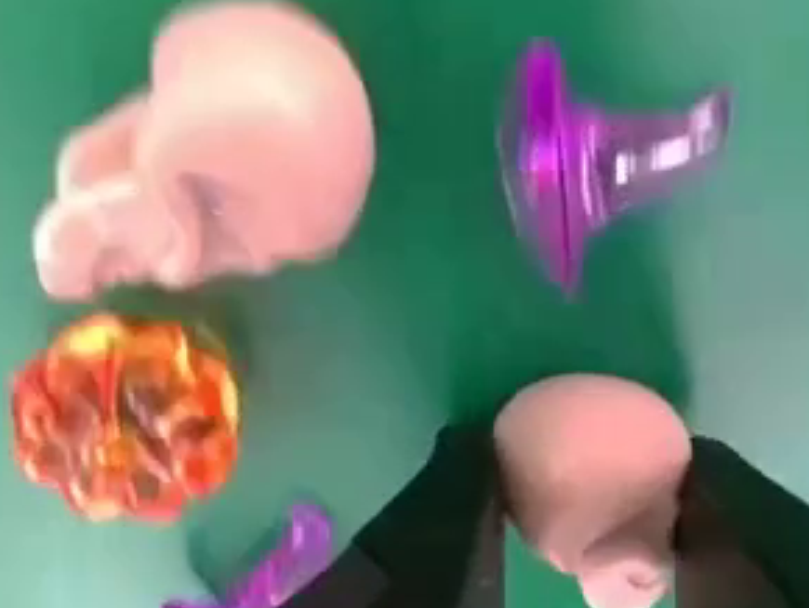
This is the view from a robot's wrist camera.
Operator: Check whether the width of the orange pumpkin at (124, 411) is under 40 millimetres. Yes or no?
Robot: Yes
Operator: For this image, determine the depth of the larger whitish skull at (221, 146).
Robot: About 73 millimetres
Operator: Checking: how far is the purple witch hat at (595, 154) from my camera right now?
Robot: About 81 millimetres
